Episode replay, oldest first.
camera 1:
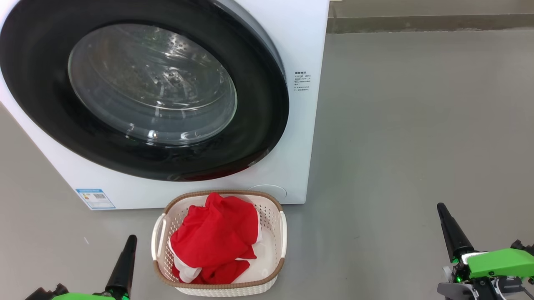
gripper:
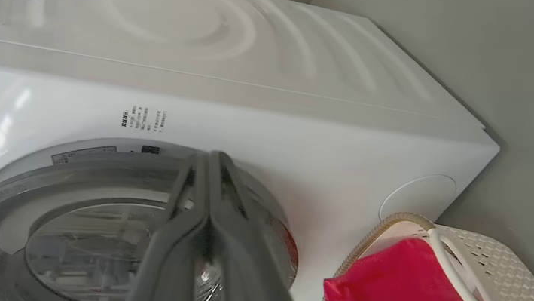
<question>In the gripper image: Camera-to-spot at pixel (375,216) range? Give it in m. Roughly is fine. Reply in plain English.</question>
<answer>0.59 m from the camera.</answer>
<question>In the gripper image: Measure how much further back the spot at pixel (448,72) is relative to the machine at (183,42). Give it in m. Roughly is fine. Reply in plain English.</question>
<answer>Depth difference is 0.19 m.</answer>
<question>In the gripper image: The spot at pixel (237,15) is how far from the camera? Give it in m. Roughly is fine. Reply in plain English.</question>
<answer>The spot at pixel (237,15) sits about 0.66 m away.</answer>
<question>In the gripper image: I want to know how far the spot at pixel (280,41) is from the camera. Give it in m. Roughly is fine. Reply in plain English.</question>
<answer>Estimated at 0.62 m.</answer>
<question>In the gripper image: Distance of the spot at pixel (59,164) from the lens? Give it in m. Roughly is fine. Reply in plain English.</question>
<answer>The depth is 0.38 m.</answer>
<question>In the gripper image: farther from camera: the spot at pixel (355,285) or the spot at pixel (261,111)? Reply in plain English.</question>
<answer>It would be the spot at pixel (355,285).</answer>
